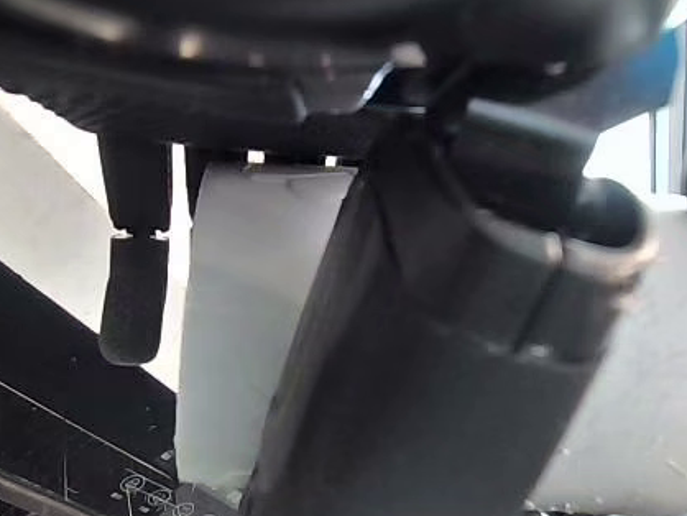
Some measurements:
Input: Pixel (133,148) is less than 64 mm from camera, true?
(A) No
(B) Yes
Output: A
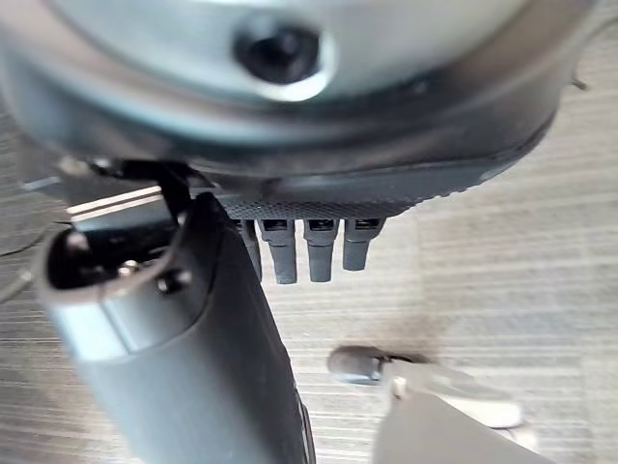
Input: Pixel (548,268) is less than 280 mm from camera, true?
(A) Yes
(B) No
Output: B
